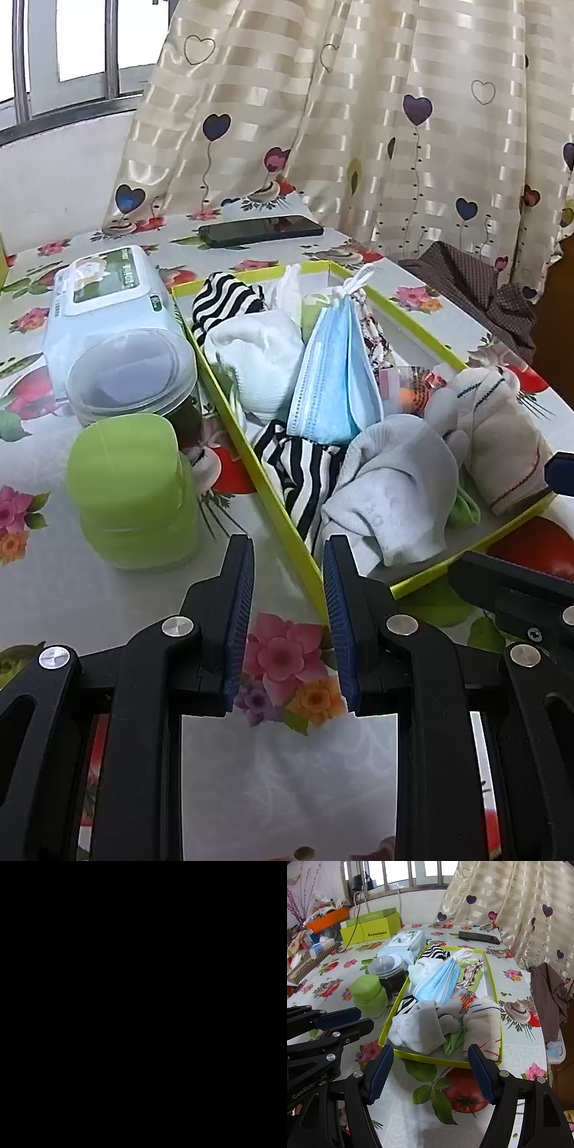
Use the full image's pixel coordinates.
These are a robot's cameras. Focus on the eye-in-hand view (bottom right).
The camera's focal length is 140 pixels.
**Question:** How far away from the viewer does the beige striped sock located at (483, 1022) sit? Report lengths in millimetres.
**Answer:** about 147 mm

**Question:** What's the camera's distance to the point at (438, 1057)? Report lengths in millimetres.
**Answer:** about 169 mm

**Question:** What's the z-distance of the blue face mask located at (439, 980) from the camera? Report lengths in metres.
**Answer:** about 0.200 m

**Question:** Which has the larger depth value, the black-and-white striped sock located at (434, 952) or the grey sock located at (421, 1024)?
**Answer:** the black-and-white striped sock

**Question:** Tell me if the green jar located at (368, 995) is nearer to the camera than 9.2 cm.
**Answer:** no

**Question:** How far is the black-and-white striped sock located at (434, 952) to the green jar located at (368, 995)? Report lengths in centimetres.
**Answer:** about 16.6 cm

